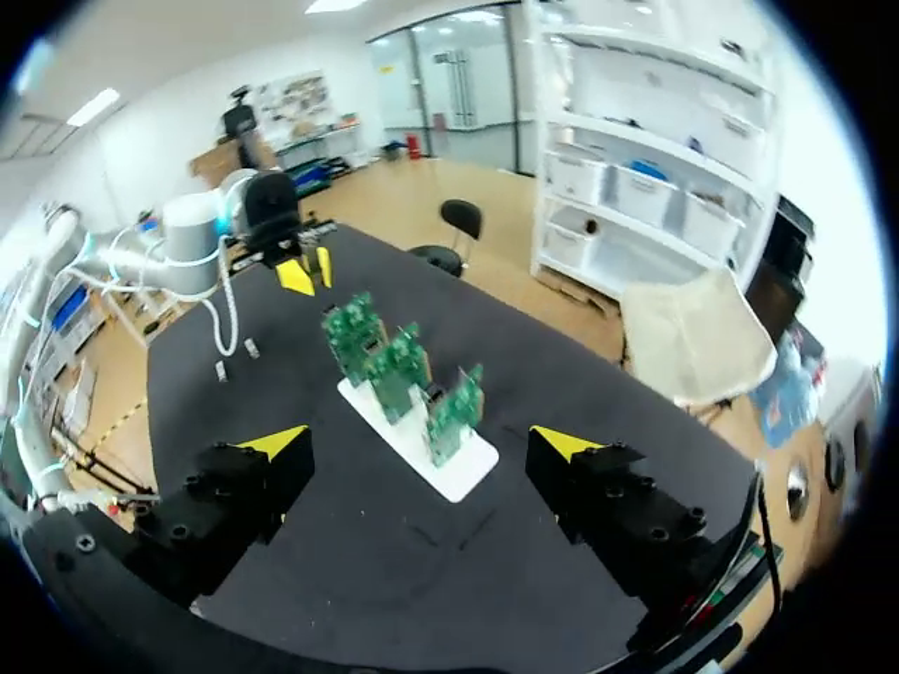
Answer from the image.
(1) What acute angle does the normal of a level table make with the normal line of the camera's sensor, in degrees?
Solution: 42
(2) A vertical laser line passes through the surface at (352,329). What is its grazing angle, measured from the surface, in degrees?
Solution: 1
